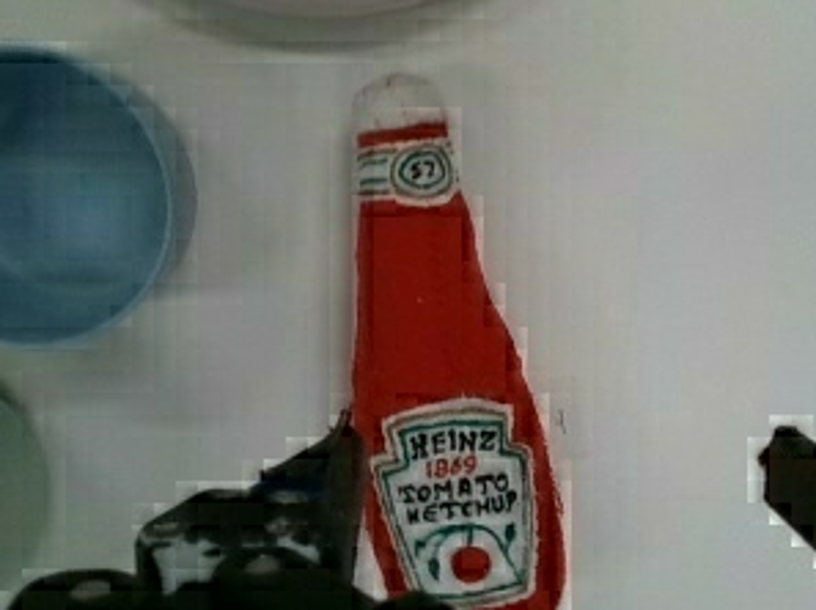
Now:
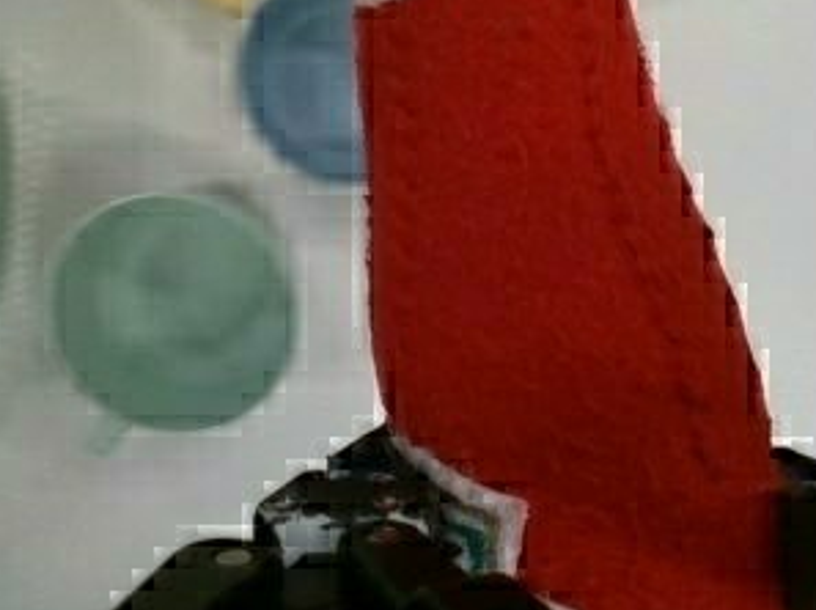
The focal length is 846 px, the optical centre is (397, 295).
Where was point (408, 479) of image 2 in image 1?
on the gripper
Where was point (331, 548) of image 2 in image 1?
on the gripper
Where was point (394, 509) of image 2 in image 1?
on the gripper
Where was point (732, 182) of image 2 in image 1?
out of view
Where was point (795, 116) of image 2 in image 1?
out of view
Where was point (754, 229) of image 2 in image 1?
out of view
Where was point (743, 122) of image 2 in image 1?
out of view
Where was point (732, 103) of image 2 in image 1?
out of view
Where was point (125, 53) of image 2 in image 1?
out of view
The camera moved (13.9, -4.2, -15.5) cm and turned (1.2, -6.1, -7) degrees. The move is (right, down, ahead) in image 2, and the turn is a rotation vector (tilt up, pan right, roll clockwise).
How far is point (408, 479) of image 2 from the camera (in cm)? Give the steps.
Same point in image 1: it moves with the camera, so can't triangulate
Depth by eye ≈ 12.8 cm
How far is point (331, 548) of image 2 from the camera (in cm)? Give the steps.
Same point in image 1: it moves with the camera, so can't triangulate
Depth by eye ≈ 10.8 cm
